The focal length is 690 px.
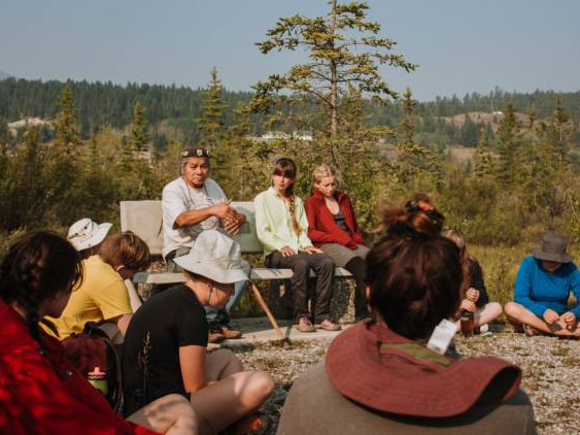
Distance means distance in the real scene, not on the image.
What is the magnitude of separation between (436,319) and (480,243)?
15.0m

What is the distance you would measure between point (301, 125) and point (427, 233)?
1269 cm

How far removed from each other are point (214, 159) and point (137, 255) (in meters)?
38.3

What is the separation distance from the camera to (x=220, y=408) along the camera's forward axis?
3260 mm

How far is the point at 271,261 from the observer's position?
6709mm

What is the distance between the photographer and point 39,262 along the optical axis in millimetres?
2246

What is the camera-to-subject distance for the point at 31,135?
1207 centimetres

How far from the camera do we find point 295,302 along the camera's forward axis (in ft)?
21.1

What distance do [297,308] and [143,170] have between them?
34.3 feet

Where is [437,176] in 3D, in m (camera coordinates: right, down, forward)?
(4.15, -1.15, 19.44)

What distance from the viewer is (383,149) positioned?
51.3 ft

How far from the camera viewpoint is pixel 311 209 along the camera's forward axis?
7002 millimetres

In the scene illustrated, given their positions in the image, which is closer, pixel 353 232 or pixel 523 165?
pixel 353 232

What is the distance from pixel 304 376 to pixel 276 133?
12.1m

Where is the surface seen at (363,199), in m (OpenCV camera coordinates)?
(1.14, -0.28, 10.74)

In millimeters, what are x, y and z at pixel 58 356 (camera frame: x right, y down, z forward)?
(-787, 471, 2359)

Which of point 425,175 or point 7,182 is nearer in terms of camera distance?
point 7,182

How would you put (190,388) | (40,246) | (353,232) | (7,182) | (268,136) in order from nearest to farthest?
(40,246) → (190,388) → (353,232) → (7,182) → (268,136)

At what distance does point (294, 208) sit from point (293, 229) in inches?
8.1

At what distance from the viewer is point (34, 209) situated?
1138 centimetres

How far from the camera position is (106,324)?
3.91 metres

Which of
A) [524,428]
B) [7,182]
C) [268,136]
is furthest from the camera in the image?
[268,136]

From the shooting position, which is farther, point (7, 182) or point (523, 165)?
point (523, 165)
